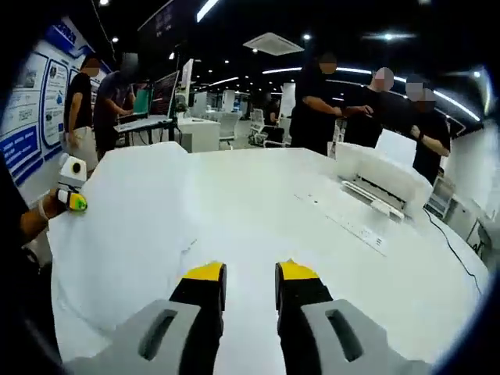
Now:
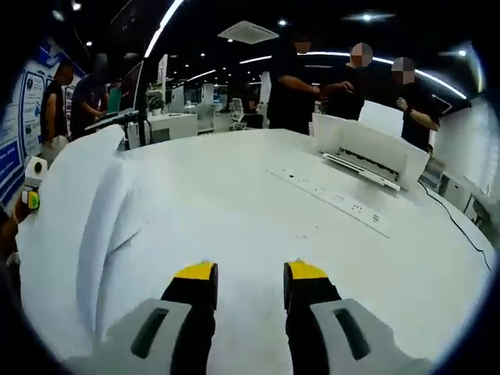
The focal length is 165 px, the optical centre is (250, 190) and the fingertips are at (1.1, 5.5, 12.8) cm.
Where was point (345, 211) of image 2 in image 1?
[354, 233]
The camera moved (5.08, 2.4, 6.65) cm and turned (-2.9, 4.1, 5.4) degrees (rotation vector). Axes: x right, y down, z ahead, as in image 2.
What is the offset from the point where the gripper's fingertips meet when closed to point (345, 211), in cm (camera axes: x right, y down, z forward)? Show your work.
Same point in image 1: (354, 233)
Lens distortion: too large to triangulate
Depth ≈ 24.8 cm
Right of the camera ≈ 16.5 cm
Down from the camera ≈ 3.7 cm
Offset = (right, down, depth) - fingertips = (16.5, 3.7, 24.8) - (1.1, 5.5, 12.8) = (15.4, -1.8, 12.0) cm
Between the fingers? no
